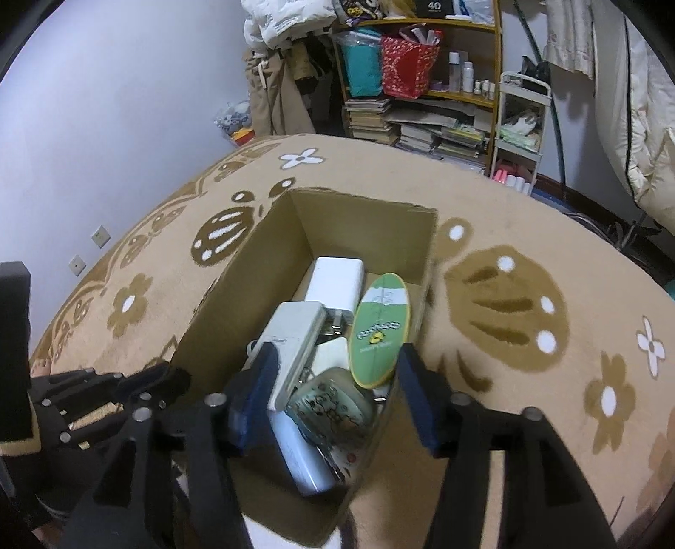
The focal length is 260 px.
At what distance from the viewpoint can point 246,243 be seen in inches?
8.12

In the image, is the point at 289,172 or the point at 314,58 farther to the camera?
the point at 314,58

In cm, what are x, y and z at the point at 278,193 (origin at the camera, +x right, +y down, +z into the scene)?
(-9.9, -13.7, 41.9)

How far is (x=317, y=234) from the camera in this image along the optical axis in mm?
277

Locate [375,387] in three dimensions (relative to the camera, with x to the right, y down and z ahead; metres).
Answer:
(0.025, 0.076, 0.164)

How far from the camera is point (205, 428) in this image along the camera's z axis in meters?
0.059

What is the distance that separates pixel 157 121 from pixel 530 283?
1.454 metres

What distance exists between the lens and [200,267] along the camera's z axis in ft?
1.146

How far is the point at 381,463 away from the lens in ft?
0.579

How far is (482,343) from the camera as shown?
22.4 centimetres

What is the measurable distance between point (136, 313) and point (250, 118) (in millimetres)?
1178

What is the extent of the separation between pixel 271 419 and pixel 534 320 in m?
0.281

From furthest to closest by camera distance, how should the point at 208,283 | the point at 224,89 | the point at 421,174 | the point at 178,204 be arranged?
the point at 224,89, the point at 178,204, the point at 421,174, the point at 208,283

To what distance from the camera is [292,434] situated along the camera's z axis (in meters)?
0.178

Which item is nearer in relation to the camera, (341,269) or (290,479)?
(290,479)

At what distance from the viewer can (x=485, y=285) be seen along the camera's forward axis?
0.259m

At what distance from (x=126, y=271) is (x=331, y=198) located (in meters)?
0.440

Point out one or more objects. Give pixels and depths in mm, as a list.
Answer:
- cluttered bookshelf (424, 105): 928 mm
